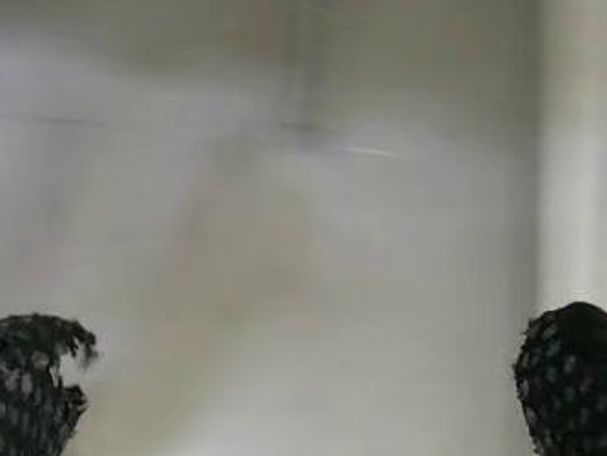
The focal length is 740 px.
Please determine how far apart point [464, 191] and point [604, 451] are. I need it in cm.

73.8 cm

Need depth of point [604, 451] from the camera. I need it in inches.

3.2 in

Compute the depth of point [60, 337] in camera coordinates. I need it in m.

0.087 m

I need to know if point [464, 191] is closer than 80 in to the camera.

Yes

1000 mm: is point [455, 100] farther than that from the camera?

No

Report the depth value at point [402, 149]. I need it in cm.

80.3 cm

